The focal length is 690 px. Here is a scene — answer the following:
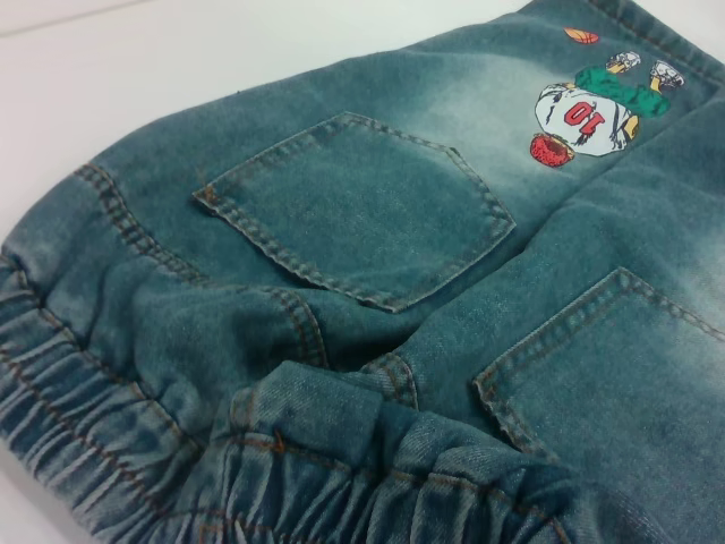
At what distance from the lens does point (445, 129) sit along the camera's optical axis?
1.280 ft

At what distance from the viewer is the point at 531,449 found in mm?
262

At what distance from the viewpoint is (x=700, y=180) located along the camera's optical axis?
1.295ft

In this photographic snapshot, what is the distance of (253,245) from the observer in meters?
0.30

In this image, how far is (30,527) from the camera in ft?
0.73

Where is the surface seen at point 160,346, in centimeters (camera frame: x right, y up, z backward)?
(-7.1, -2.6, -25.3)

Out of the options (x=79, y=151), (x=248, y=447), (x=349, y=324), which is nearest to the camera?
(x=248, y=447)

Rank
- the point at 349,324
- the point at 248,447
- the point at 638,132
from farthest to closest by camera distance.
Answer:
the point at 638,132
the point at 349,324
the point at 248,447

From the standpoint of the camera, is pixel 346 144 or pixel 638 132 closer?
pixel 346 144

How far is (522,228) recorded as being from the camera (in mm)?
348

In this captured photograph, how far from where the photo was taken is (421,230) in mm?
332

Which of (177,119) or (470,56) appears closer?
(177,119)

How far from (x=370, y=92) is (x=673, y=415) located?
9.11 inches

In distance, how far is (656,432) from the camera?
0.28 meters

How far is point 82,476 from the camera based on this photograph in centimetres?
22.5

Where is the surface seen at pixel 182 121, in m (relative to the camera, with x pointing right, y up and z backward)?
(-0.081, 0.073, -0.329)

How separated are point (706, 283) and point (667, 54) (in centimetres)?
23.0

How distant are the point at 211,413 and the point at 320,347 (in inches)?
1.82

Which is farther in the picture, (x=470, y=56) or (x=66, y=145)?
(x=470, y=56)

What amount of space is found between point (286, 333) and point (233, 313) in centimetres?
2.1

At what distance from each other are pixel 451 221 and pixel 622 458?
13.2 cm

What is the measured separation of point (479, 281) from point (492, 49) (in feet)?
0.70

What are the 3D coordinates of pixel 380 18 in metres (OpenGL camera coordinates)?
(0.017, 0.173, -0.466)
